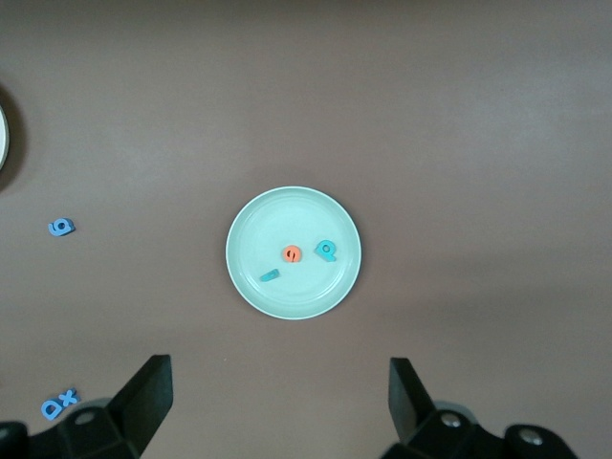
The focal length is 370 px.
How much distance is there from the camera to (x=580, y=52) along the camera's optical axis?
20.86 inches

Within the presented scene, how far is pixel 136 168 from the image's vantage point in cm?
56.0

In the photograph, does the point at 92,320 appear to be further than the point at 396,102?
Yes

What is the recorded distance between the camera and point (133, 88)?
1.796 feet

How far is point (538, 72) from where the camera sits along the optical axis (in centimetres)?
53.4

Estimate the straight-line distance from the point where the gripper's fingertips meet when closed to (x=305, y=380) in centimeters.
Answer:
46.4

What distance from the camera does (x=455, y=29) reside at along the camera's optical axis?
1.739ft

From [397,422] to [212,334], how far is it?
19.58 inches

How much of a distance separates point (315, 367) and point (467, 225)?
0.32 m

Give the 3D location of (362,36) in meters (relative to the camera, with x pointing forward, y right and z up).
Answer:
(0.534, 0.079, 0.282)

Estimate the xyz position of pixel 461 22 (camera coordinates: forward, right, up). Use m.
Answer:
(0.529, 0.221, 0.301)

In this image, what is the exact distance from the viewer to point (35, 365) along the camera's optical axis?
59.7 cm

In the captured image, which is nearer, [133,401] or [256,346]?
[133,401]

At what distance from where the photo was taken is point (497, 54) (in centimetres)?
53.2

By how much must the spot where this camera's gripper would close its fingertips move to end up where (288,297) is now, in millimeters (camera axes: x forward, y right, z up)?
(404, -20, -43)

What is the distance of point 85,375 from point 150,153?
37.7cm

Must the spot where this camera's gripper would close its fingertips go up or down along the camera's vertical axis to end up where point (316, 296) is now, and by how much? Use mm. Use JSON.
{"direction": "down", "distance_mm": 41}

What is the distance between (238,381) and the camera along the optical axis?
594 mm

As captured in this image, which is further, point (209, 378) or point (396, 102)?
point (209, 378)

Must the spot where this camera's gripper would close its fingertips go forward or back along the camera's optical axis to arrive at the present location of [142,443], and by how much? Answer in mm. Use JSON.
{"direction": "back", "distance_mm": 41}

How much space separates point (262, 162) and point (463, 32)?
13.64 inches

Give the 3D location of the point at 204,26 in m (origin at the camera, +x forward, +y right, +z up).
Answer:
(0.536, -0.152, 0.299)

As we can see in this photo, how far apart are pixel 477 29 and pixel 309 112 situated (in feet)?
0.89

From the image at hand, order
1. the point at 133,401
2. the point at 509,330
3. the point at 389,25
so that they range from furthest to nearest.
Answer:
the point at 509,330
the point at 389,25
the point at 133,401

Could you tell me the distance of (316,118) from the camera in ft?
1.80

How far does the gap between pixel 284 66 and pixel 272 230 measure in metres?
0.24

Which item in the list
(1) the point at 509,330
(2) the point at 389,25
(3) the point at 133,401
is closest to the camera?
(3) the point at 133,401
